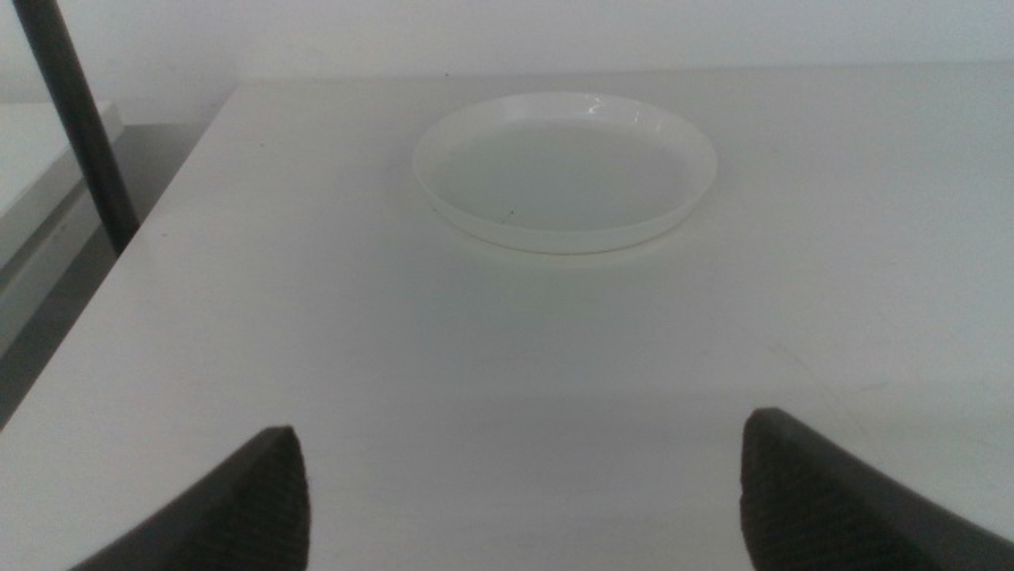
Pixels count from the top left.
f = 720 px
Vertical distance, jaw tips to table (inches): 5
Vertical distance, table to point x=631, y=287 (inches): 0
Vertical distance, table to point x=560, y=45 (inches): 1
